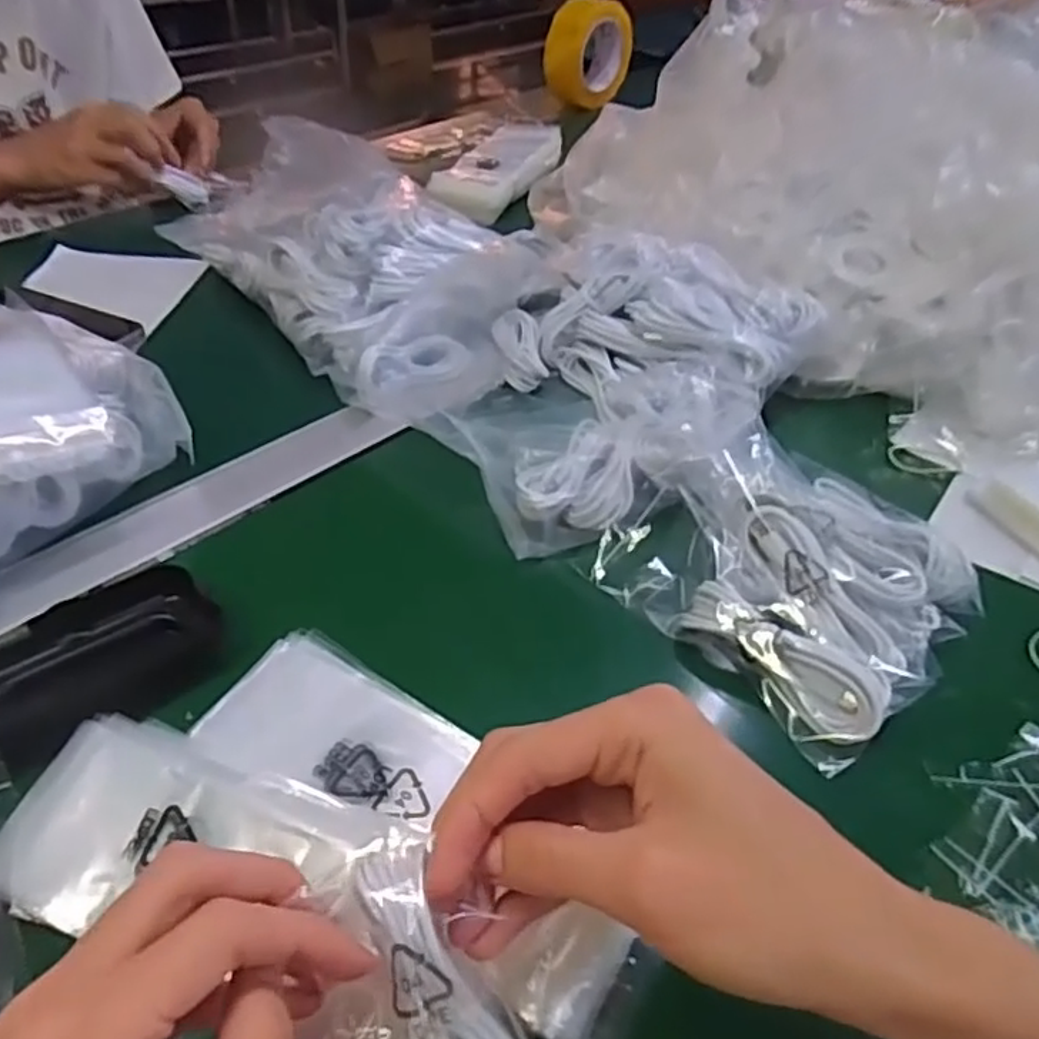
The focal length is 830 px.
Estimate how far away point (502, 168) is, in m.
0.804
